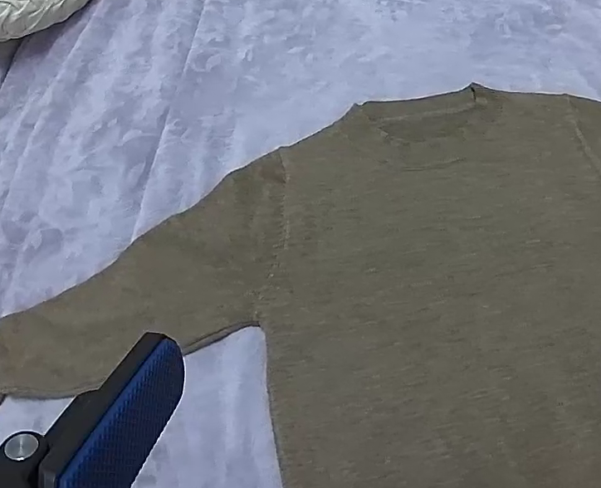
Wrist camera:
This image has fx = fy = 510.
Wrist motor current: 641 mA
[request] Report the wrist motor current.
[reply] The wrist motor current is 641 mA.
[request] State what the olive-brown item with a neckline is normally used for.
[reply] Wearing on the upper body
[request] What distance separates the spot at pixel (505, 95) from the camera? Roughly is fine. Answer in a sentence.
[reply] The depth is 52 centimetres.
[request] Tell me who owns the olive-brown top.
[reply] I can't tell who owns the top from this photo.
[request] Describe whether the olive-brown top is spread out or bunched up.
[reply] The top is spread out flat.
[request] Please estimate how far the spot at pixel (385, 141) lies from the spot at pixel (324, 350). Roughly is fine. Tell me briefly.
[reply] 23 centimetres
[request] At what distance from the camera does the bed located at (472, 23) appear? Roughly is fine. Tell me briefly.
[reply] 57 centimetres from the camera.
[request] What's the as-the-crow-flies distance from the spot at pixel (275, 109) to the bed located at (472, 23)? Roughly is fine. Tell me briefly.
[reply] roughly 27 centimetres
